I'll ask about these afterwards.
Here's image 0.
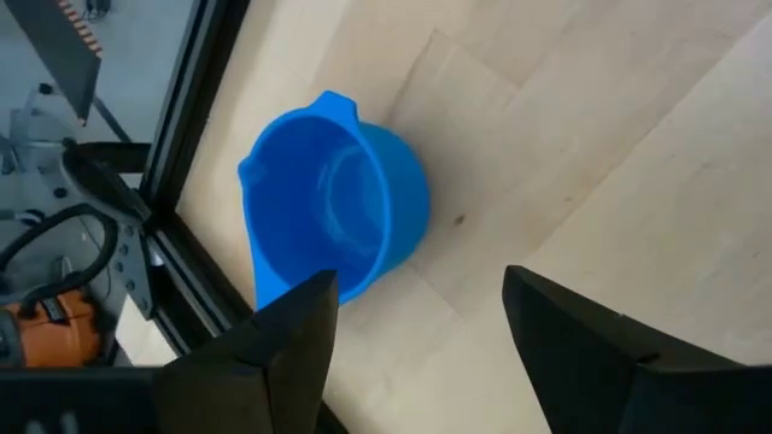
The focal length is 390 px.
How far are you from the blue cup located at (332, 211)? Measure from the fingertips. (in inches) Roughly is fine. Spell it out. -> four inches
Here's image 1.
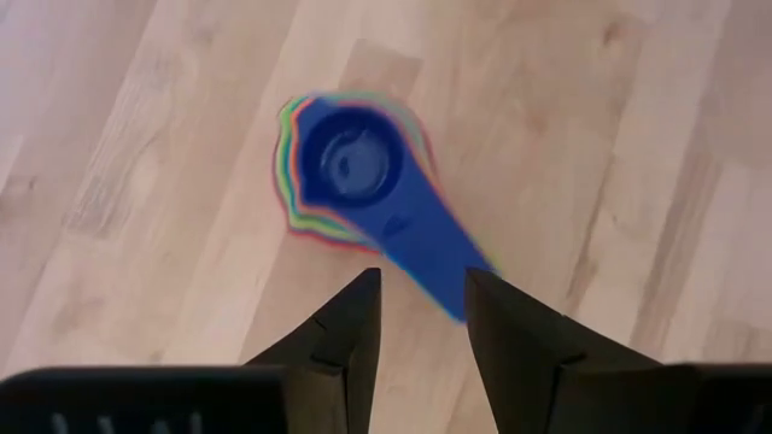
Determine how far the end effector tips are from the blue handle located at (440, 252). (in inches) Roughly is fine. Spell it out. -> three inches
